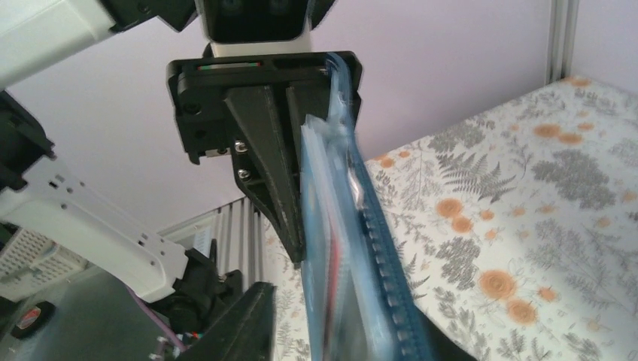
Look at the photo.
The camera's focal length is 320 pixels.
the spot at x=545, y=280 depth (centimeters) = 39.1
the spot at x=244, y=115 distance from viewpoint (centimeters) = 14.3
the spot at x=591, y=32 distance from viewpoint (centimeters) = 58.7
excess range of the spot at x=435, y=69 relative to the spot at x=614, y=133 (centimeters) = 12.9
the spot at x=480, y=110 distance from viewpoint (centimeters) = 71.4
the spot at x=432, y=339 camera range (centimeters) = 6.1
